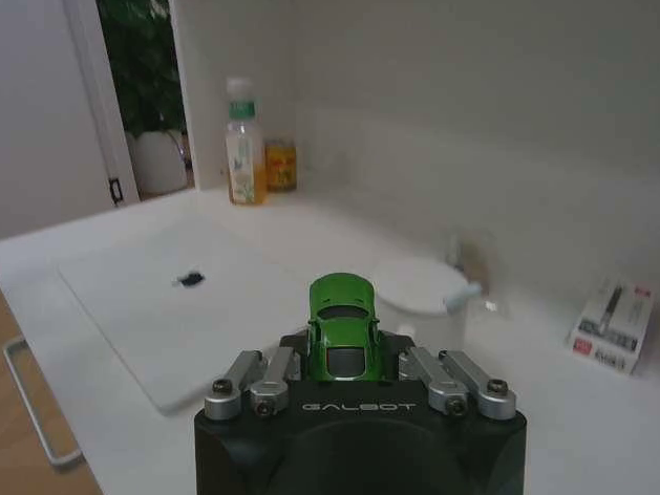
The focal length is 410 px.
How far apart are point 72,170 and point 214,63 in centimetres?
180.9

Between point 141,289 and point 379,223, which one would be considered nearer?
point 141,289

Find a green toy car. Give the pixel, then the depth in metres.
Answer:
[342,328], 0.192 metres

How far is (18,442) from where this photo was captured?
3.660 feet

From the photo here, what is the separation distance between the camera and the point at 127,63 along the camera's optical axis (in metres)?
2.23

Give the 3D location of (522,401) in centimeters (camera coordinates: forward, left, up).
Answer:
(36.1, -17.0, -13.6)

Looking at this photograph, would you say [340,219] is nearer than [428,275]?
No

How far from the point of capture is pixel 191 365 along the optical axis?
1.223 ft

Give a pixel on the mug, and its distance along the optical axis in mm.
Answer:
(418,293), 335 mm

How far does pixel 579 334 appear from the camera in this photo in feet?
1.35

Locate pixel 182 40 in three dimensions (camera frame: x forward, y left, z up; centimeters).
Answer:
(65.2, 23.7, 33.3)

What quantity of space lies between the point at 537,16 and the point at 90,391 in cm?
63.7

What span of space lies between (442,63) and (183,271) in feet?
1.55

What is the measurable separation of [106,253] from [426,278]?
0.43 metres

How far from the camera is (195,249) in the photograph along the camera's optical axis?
56.1cm

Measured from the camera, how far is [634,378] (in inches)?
15.29

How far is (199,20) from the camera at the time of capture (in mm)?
659

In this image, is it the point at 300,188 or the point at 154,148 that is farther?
the point at 154,148

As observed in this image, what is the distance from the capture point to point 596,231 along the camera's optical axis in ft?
1.75
